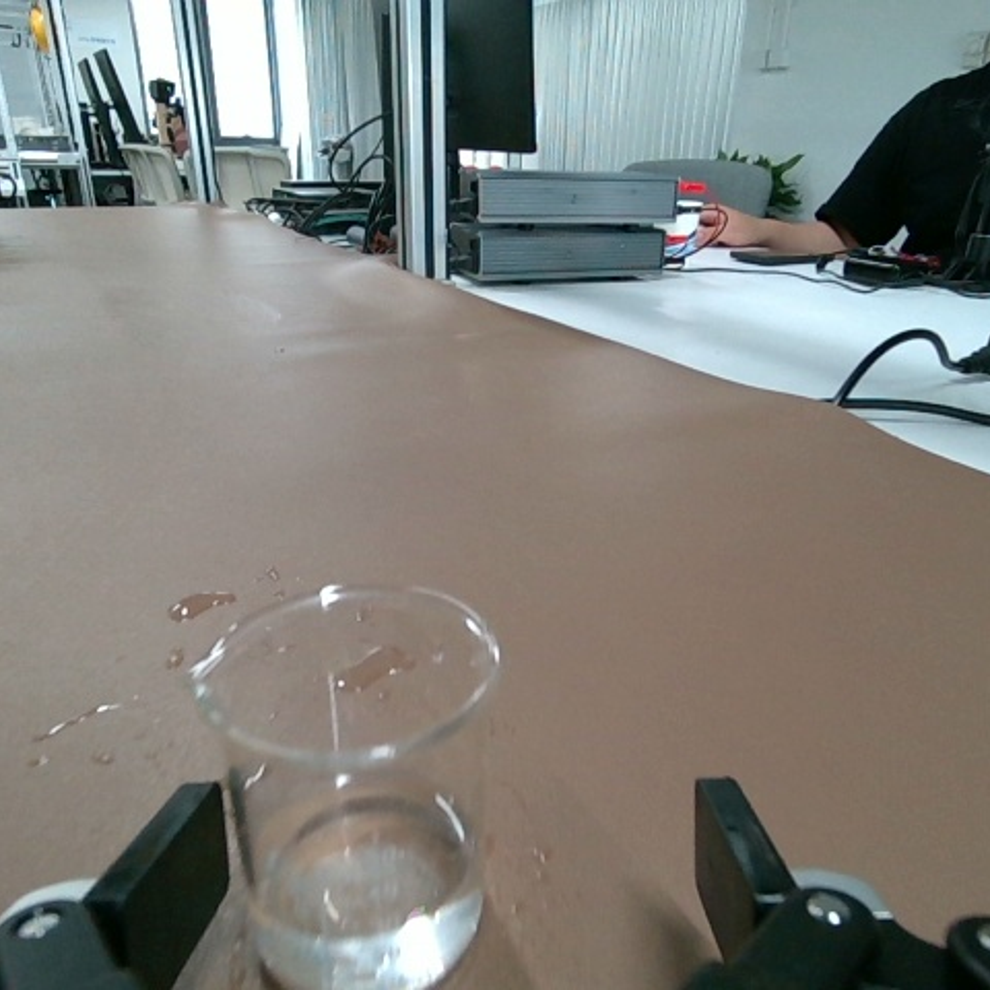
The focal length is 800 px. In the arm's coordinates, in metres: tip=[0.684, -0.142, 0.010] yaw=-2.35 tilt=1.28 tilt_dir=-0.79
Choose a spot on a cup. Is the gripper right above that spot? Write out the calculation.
Cup: at (343, 696)
Spot straight below the gripper: (463, 848)
Error right in the picture ~ -0.035 m
Error up in the picture ~ 0.051 m
Picture right, in the arm's axes = (cos(yaw), sin(yaw)) = (cos(-2.35), sin(-2.35)) = (-0.703, -0.711)
Picture up, in the arm's axes = (-sin(yaw), cos(yaw)) = (0.711, -0.703)
Move = error right * picture right + error up * picture up = -0.035 * (-0.703, -0.711) + 0.051 * (0.711, -0.703) = (0.061, -0.011) m
Target = tip + move = (0.684, -0.142) + (0.061, -0.011) = (0.745, -0.153) m
Distance to move = sqrt(0.061**2 + (-0.011)**2) = 0.062 m
Lined up (within 0.02 m)? 0.062 >= 0.02, so no
